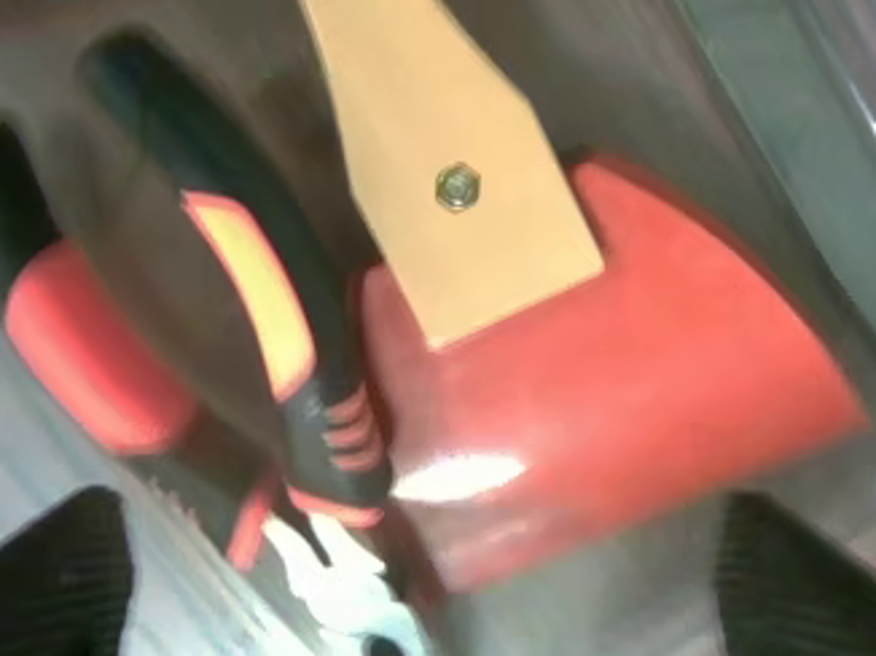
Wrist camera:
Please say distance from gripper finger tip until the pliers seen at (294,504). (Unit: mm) Roughly 69 mm.
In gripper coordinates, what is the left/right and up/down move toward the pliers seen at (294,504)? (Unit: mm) 23 mm to the left; 42 mm down.
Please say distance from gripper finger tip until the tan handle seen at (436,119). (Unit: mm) Roughly 75 mm.
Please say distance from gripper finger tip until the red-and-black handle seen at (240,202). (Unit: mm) Roughly 62 mm.
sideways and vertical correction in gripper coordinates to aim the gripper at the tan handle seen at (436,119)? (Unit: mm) 3 mm to the right; 24 mm up.
